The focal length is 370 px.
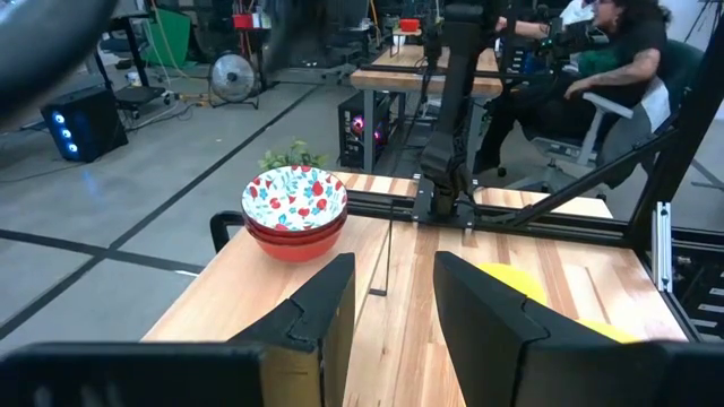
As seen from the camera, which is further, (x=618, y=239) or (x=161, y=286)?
(x=161, y=286)

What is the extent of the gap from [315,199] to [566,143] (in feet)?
5.97

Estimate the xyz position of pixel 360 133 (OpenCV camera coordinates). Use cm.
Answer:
(-2.9, -52.2, 262.9)

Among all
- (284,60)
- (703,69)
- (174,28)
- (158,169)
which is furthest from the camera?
(174,28)

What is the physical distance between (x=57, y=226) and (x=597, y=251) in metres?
2.73

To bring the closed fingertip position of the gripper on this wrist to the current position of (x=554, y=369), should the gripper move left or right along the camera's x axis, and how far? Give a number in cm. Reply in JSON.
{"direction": "right", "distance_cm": 1.7}

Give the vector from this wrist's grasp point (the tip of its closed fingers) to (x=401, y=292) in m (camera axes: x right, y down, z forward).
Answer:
(0.050, 0.122, 0.495)

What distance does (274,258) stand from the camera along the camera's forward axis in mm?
449

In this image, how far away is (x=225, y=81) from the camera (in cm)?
396.2

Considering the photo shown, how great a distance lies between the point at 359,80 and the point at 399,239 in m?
1.37

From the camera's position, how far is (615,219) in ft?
2.42

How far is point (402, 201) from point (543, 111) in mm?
1429

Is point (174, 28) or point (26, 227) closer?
point (26, 227)

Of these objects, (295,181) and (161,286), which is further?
(161,286)

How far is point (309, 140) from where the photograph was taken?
3.29 meters

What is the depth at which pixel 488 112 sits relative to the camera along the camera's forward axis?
2.15m

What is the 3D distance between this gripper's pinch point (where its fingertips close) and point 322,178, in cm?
36.2

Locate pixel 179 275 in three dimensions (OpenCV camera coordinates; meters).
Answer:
(-0.923, 0.342, 1.818)

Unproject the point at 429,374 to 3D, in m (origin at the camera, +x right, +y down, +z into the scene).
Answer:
(0.085, 0.219, 0.476)

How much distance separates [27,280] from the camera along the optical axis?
1.79m

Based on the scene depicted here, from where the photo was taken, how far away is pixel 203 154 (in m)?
3.06

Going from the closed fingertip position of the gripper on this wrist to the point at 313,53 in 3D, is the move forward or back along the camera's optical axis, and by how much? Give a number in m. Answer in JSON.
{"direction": "forward", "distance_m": 0.287}

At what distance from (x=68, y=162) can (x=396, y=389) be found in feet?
11.59

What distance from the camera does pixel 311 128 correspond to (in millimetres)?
3536

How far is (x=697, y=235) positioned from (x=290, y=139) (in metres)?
3.01

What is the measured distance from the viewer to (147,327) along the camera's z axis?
5.078ft

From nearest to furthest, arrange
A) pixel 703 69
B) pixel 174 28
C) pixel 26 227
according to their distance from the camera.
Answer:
pixel 703 69, pixel 26 227, pixel 174 28
